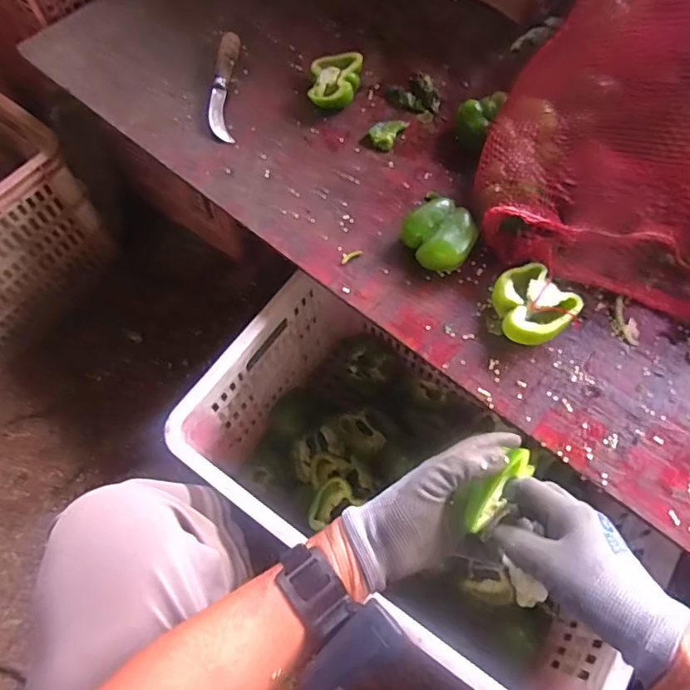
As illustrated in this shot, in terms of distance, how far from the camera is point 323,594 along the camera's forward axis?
1.114ft

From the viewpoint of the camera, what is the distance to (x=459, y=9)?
80.3 cm

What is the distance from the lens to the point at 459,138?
0.664m

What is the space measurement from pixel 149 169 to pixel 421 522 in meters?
0.902

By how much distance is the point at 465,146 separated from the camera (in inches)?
25.90

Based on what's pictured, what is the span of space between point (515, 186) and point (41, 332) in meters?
0.886

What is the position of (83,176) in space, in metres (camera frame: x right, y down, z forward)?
(-0.491, -0.316, 0.970)

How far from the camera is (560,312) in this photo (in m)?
0.519

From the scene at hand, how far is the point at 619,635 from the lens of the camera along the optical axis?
30.7 cm

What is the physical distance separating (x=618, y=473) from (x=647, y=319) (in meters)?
0.177

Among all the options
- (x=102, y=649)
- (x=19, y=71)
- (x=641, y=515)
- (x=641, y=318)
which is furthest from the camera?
(x=19, y=71)

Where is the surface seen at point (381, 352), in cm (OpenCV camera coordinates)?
(5.9, 1.2, 84.6)

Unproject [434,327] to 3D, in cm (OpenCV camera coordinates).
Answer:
(9.4, -1.9, 54.6)

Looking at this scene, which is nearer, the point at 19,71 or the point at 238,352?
the point at 238,352

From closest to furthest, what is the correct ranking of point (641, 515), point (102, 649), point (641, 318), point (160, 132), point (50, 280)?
1. point (102, 649)
2. point (641, 515)
3. point (641, 318)
4. point (160, 132)
5. point (50, 280)

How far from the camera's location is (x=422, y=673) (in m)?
0.713

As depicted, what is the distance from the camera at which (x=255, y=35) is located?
0.770 m

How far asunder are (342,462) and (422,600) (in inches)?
8.61

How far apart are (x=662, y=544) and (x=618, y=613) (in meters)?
0.276

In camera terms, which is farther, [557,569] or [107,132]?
[107,132]

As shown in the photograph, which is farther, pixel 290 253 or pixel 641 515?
pixel 290 253

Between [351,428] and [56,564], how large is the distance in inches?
18.23

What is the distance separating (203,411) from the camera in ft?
1.933
